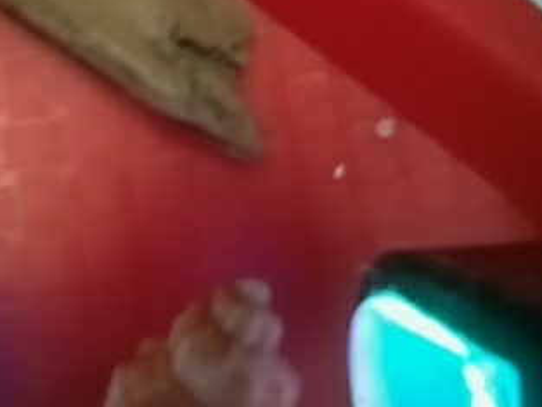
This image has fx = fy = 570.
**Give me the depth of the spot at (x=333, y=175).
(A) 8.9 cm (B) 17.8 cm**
A

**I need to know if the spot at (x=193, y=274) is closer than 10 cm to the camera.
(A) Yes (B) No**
A

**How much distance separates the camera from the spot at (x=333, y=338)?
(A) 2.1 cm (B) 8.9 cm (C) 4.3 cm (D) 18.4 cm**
B

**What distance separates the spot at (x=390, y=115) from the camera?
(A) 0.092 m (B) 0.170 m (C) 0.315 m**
A

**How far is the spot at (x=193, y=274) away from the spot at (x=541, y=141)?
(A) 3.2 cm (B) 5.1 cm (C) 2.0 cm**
B

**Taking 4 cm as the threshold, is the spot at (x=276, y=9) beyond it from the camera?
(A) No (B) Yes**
B

